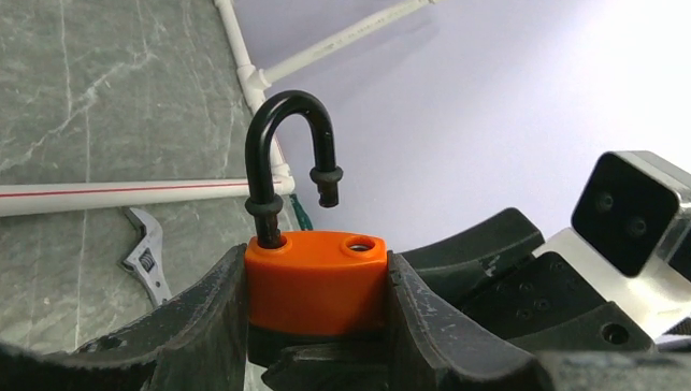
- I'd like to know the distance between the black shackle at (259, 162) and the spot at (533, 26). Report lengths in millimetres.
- 738 mm.
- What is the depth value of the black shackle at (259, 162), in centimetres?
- 12.3 cm.
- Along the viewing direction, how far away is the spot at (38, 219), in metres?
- 0.404 m.
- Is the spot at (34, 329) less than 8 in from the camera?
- Nope.
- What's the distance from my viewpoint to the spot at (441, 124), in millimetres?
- 792 mm.
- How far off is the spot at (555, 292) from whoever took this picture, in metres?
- 0.183 m.
